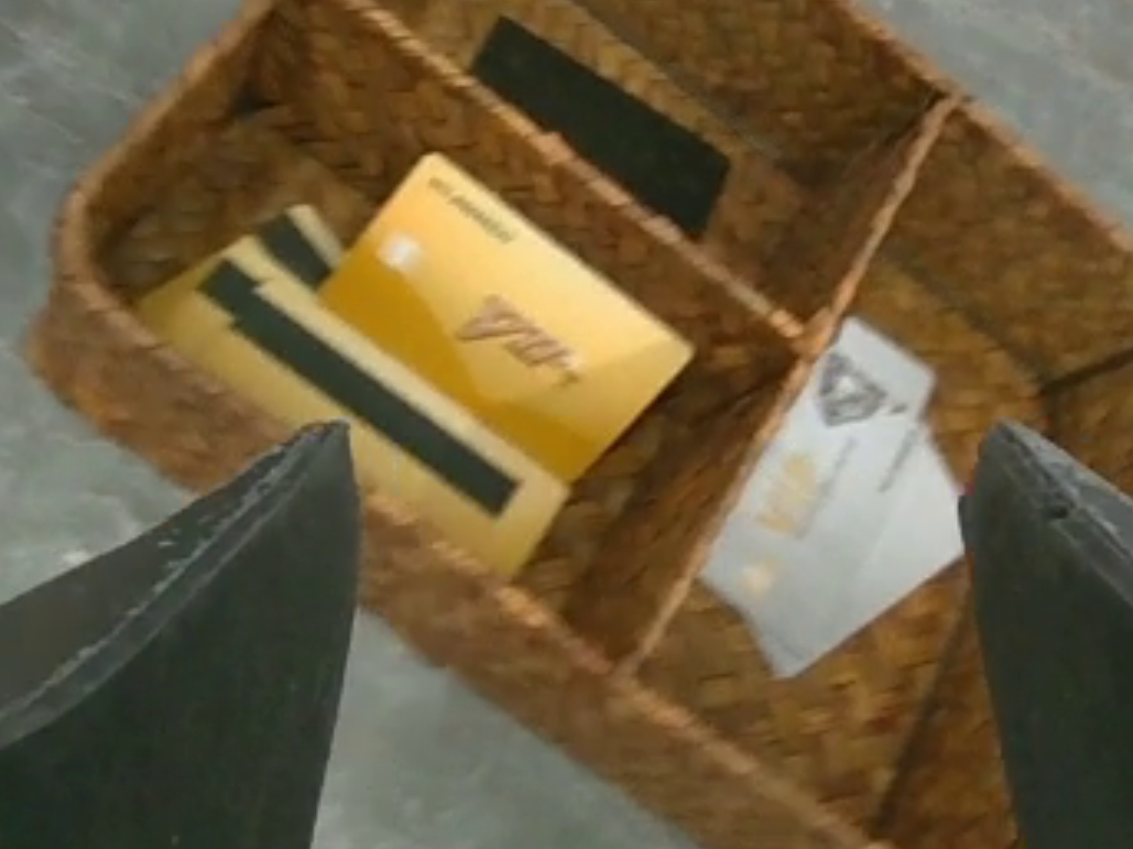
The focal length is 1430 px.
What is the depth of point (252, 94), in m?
0.375
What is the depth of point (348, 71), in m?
0.347
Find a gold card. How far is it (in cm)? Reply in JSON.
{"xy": [474, 298], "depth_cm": 36.8}
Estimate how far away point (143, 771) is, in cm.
8.8
